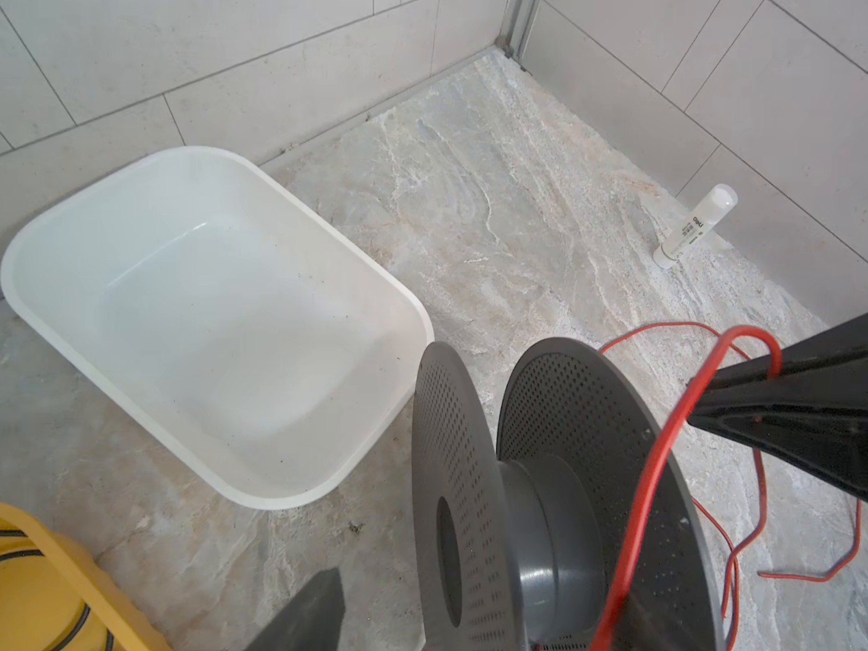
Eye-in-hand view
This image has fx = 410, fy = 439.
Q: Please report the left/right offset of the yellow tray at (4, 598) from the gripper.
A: 259 mm left.
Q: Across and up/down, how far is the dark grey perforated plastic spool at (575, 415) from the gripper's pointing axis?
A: 49 mm right / 24 mm down.
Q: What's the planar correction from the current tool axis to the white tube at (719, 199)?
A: 238 mm right / 34 mm up.
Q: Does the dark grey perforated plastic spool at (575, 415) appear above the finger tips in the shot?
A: Yes.
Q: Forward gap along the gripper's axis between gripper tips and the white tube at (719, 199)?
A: 348 mm.
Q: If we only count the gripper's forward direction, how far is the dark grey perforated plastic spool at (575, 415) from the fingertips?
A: 99 mm.
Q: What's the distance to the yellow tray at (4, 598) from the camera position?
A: 227 mm.
